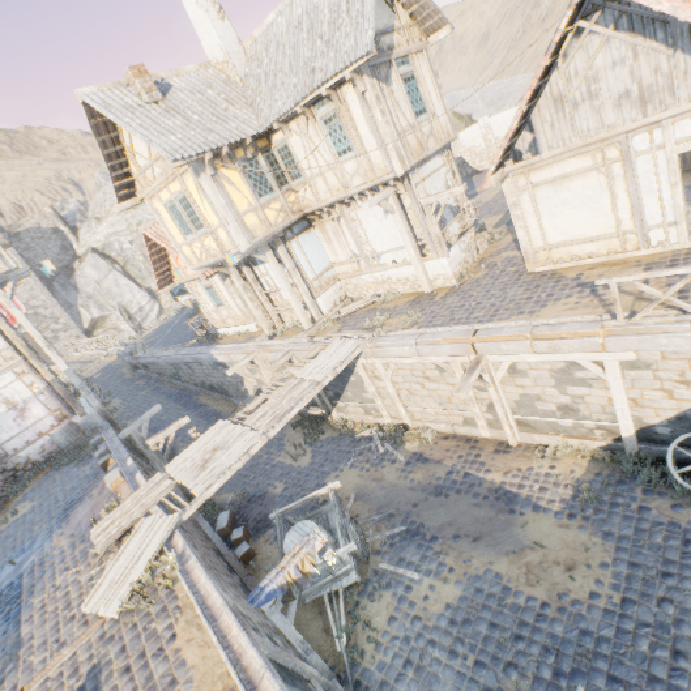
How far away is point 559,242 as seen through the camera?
36.6 feet

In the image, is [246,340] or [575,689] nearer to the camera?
[575,689]

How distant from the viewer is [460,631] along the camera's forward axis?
8.04m

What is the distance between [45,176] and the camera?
81110 mm

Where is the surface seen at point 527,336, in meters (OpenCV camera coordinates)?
(4.12, -0.21, 9.31)

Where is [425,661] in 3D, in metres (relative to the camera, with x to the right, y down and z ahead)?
(1.52, 5.96, 7.90)

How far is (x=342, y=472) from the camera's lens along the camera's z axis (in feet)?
44.9

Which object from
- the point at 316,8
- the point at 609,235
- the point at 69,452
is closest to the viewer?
the point at 609,235

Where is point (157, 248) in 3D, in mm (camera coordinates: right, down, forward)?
(-8780, -4544, 19877)

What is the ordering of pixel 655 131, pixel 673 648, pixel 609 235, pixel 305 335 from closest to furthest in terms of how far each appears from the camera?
pixel 673 648 < pixel 655 131 < pixel 609 235 < pixel 305 335

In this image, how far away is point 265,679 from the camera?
18.1ft

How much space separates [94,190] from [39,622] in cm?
8445

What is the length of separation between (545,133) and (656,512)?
868 centimetres

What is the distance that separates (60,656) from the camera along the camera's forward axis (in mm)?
7697

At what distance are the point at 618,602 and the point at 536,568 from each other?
1.47 meters

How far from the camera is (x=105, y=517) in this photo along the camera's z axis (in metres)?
10.7

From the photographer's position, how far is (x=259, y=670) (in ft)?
18.6

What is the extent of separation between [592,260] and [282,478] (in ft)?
39.1

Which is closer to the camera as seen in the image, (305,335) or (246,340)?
(305,335)

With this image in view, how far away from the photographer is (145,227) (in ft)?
61.5

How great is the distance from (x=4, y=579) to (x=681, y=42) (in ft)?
63.3

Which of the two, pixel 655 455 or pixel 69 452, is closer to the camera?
pixel 655 455

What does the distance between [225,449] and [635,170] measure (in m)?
11.8
